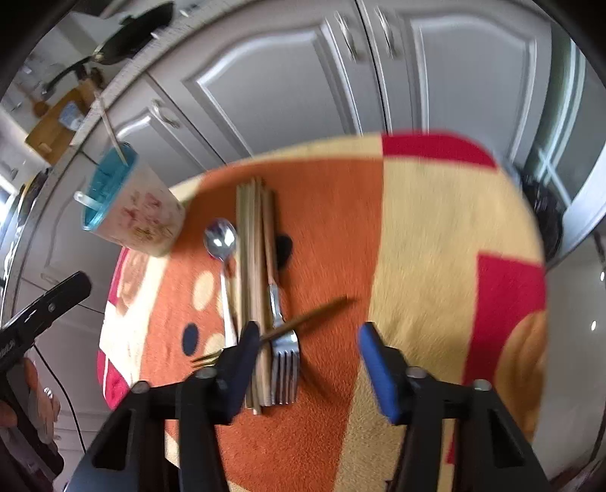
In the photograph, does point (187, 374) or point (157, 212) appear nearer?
point (187, 374)

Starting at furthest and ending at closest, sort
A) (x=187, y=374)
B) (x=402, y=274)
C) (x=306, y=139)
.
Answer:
1. (x=306, y=139)
2. (x=187, y=374)
3. (x=402, y=274)

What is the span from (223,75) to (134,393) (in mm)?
527

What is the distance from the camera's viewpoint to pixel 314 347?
0.549ft

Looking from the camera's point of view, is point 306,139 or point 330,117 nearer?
point 330,117

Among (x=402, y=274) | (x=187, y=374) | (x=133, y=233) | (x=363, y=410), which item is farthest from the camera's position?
(x=133, y=233)

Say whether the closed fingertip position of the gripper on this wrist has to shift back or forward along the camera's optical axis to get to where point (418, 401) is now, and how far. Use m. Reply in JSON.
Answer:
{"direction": "back", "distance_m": 0.071}

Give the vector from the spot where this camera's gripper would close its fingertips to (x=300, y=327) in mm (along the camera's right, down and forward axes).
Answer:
(-5, 9, 47)

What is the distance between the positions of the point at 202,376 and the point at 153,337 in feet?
0.714

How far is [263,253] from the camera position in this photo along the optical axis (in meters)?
0.212

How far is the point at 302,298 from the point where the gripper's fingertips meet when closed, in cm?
5.8

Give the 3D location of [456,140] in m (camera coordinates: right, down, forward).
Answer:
(0.166, -0.142, 0.188)

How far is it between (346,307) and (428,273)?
6.7 centimetres

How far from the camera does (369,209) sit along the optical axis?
0.194 meters

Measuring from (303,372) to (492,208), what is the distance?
0.692 feet

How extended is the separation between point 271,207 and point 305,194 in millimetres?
37

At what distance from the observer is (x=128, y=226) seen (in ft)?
0.690

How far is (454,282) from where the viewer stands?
0.480 feet

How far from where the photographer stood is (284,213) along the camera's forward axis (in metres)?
0.225

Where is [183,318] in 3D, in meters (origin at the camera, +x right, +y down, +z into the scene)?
(-0.131, 0.053, 0.224)

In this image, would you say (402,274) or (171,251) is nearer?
(402,274)

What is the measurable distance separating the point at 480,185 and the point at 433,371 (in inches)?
6.66

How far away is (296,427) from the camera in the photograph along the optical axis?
14.7cm

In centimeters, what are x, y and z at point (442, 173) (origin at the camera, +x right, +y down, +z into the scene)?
(13.0, -9.0, 18.0)

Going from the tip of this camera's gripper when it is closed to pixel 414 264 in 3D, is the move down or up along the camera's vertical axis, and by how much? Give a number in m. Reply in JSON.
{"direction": "up", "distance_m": 0.040}

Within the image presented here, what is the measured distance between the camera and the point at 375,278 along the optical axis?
17.1 cm

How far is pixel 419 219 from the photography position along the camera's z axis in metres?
0.174
